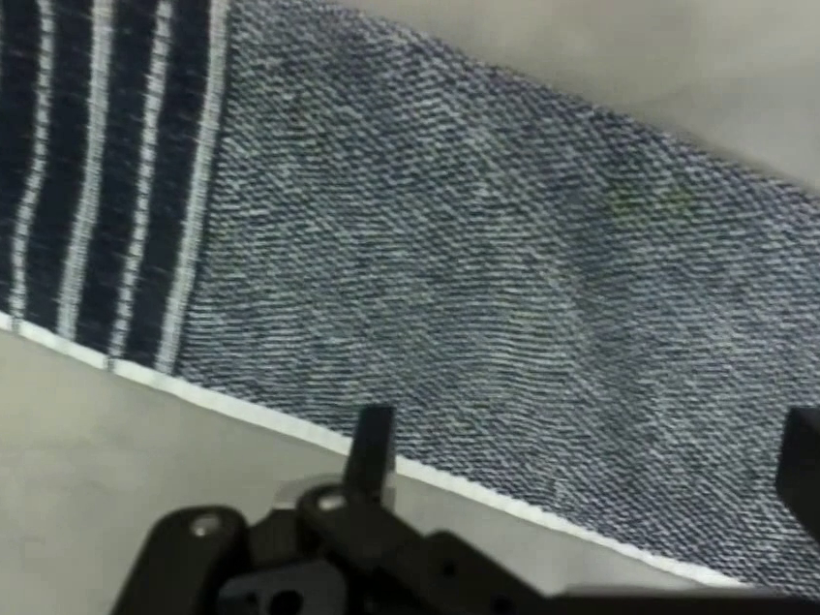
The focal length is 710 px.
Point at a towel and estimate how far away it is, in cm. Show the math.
Pixel: (507, 272)
Edges: (403, 457), (537, 85)
Apparent size = √((537 − 403)² + (457 − 85)²) = 395 px
Actual size ≈ 15.6 cm
Distance = focal length × actual size / apparent size = 710 × 15.6 / 395 = 28.0 cm
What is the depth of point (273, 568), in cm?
11.0
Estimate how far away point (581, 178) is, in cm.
25.4
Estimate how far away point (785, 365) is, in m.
0.27
